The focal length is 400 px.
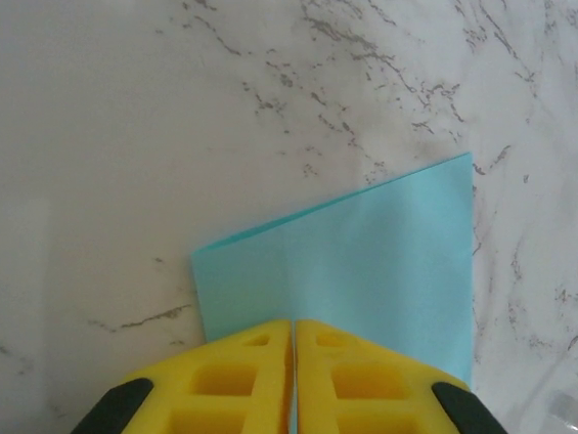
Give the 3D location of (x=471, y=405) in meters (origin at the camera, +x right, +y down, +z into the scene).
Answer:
(0.026, 0.027, 0.057)

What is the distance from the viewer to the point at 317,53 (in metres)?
0.085

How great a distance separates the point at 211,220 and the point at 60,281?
0.027 m

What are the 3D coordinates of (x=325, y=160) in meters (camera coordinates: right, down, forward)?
(0.008, -0.013, 0.092)

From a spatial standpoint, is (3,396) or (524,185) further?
(524,185)

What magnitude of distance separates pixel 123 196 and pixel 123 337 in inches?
0.99

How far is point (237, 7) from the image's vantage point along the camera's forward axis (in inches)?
2.87

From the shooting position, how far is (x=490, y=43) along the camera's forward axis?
4.88 inches

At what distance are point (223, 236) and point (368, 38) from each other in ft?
0.188

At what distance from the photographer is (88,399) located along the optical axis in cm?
6.9

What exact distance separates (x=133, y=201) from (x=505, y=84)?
0.126 meters

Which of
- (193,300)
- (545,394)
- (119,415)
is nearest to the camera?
(119,415)

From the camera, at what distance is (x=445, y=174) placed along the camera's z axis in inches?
4.76

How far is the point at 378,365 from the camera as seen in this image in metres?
0.069

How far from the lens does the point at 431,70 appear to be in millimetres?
109

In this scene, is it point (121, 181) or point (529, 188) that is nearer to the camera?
point (121, 181)

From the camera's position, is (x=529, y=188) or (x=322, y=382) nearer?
(x=322, y=382)

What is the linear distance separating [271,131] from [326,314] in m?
0.047

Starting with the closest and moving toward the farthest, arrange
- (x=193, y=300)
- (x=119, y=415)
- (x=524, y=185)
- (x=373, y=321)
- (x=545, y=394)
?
(x=119, y=415)
(x=193, y=300)
(x=373, y=321)
(x=524, y=185)
(x=545, y=394)

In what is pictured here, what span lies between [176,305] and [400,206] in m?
0.065

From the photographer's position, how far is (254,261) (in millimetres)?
84

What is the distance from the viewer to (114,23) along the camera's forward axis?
6.1 cm

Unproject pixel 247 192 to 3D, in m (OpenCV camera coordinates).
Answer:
(-0.008, -0.005, 0.081)
